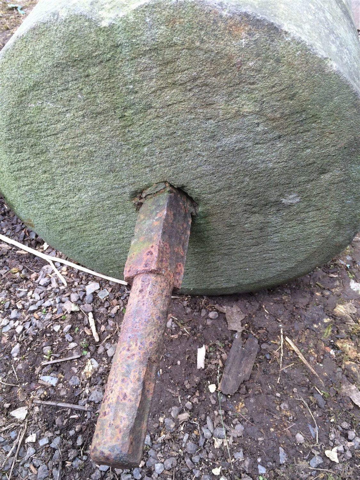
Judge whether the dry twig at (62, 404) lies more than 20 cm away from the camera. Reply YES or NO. YES
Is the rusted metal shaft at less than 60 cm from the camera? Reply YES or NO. YES
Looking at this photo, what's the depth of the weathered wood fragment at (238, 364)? 54.1 cm
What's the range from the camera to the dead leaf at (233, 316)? 58.4 cm
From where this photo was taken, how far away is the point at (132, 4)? 35.0 cm
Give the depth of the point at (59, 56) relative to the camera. 37.4 cm
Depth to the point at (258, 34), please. 34.8 cm
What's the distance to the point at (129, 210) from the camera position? 48.1 cm
